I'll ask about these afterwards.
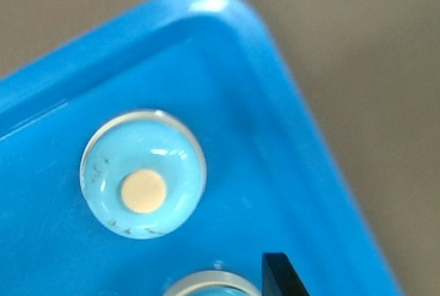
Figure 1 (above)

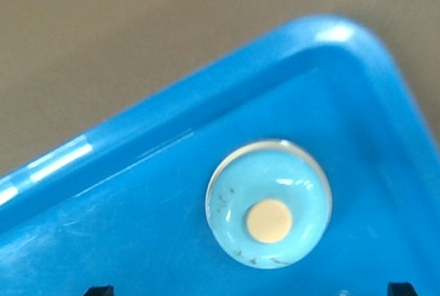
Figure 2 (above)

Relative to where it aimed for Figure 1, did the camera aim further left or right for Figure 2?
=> left
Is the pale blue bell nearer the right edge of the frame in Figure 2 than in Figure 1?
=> yes
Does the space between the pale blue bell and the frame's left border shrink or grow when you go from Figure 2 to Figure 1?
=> shrink
